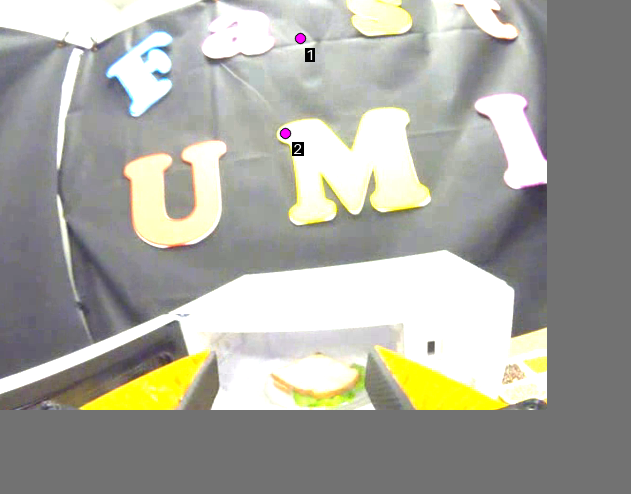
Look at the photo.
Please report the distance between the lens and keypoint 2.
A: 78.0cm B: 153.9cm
A
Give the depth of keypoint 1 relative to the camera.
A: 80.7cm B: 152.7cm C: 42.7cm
A
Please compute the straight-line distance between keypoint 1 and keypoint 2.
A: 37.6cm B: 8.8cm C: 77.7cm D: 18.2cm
A
